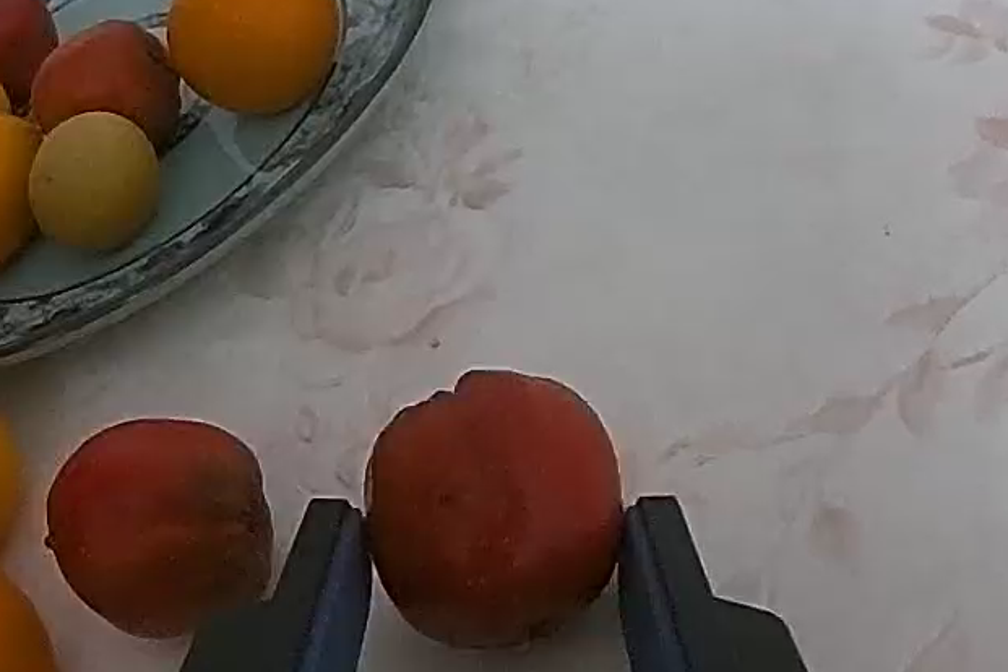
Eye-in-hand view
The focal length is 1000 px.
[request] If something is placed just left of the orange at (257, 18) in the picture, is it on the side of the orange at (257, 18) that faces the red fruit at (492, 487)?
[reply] No
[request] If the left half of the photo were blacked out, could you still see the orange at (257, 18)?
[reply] No
